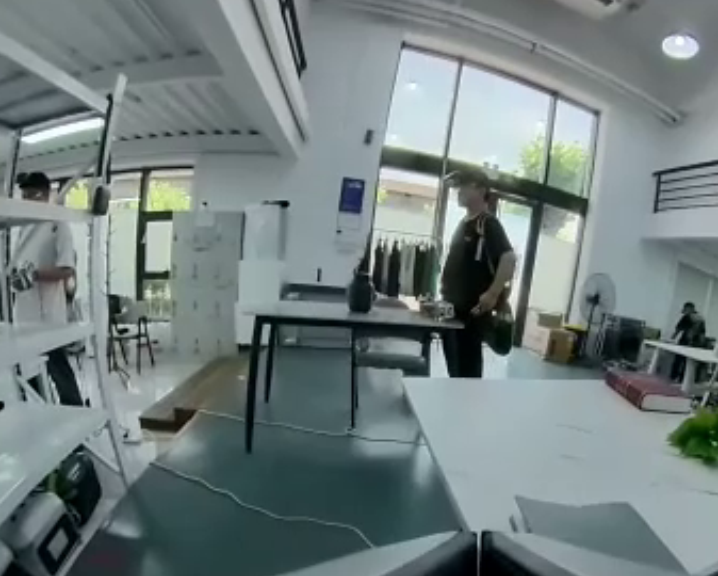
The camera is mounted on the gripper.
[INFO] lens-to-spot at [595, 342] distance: 4.29 m.
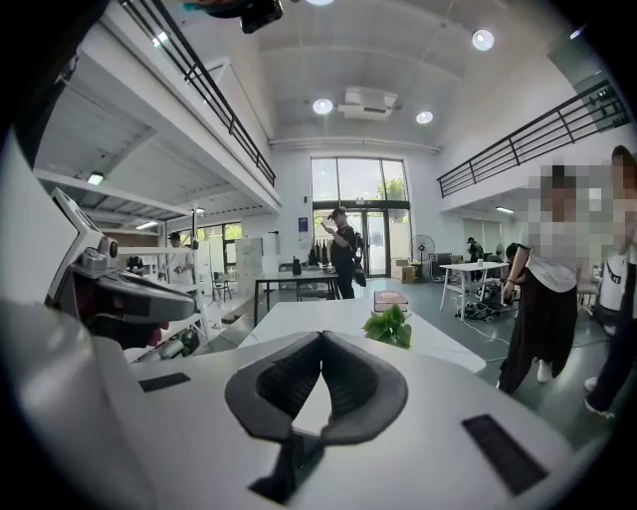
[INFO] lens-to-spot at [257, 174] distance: 2.89 m.
